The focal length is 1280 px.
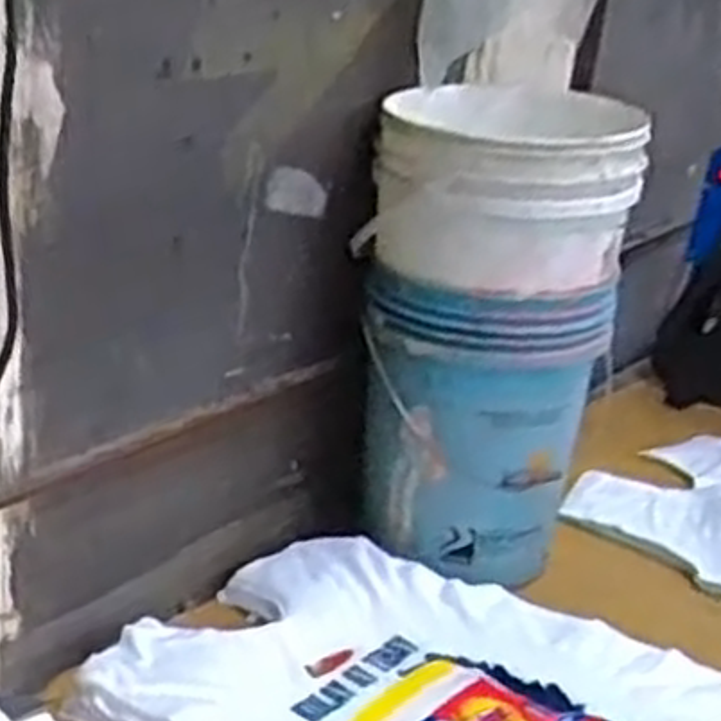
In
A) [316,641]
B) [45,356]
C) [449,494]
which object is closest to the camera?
[45,356]

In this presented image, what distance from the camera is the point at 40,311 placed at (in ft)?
4.02

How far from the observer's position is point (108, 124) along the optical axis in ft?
4.07

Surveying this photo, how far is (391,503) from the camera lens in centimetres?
170.7

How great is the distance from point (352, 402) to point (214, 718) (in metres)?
0.56

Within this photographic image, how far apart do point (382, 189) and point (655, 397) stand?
1317 millimetres

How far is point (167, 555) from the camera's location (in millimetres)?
1502

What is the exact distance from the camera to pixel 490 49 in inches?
77.02

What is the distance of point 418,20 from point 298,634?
2.518 feet

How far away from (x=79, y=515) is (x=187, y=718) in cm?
25.4

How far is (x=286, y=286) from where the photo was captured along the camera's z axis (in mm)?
1610

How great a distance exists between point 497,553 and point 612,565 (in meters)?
0.16

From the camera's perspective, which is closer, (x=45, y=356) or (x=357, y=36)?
(x=45, y=356)

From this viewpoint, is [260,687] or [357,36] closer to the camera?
[260,687]

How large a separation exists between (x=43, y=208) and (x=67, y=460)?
0.27m

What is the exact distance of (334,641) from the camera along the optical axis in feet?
4.86

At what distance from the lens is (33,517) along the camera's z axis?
1.29 m

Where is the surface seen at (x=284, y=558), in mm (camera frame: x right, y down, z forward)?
(-97, 254, 1632)

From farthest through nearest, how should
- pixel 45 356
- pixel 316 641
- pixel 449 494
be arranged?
pixel 449 494 → pixel 316 641 → pixel 45 356

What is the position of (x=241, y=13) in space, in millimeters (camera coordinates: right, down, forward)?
(-131, -365, 1417)

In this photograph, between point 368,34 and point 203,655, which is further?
point 368,34

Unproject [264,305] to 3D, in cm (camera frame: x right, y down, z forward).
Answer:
(-11.8, -6.5, 158.4)

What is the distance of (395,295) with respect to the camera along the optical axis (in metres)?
1.64
